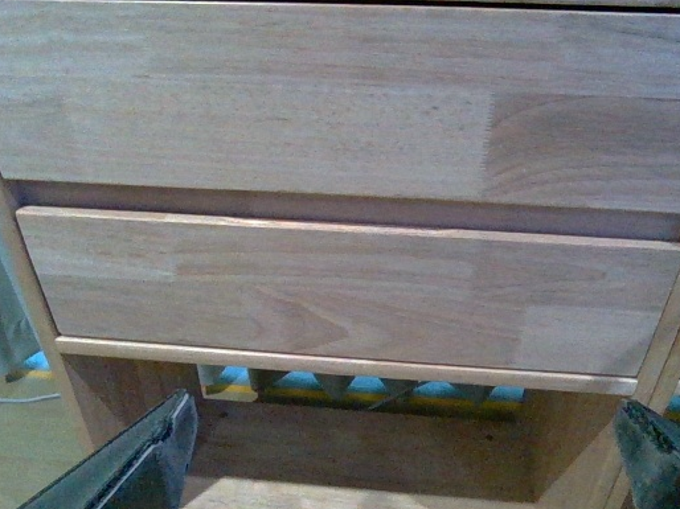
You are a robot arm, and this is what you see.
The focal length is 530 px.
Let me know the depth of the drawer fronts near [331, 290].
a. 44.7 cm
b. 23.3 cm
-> a. 44.7 cm
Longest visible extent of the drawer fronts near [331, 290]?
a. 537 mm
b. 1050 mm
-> a. 537 mm
